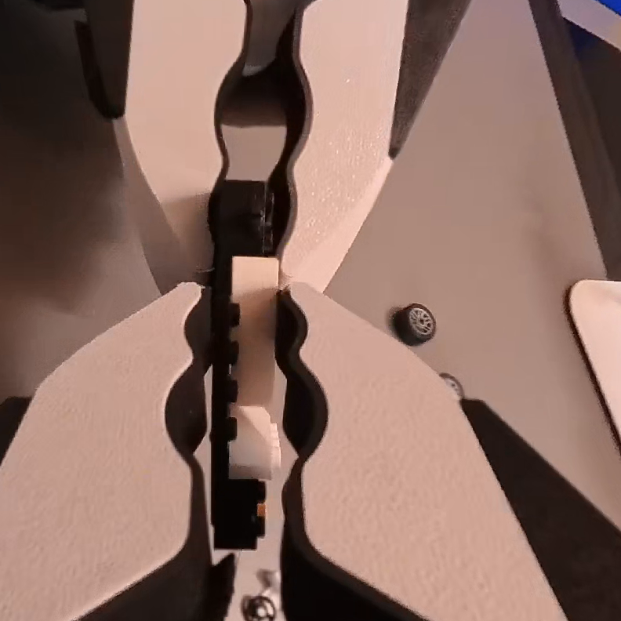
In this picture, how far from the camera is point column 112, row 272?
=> Approximately 25.3 centimeters.
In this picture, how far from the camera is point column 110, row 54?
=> Approximately 14.2 centimeters.
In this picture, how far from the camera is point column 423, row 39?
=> Approximately 16.2 centimeters.
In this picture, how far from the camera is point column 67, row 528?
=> Approximately 7.1 centimeters.
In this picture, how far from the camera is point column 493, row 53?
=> Approximately 51.7 centimeters.
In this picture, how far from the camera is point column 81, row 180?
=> Approximately 26.4 centimeters.
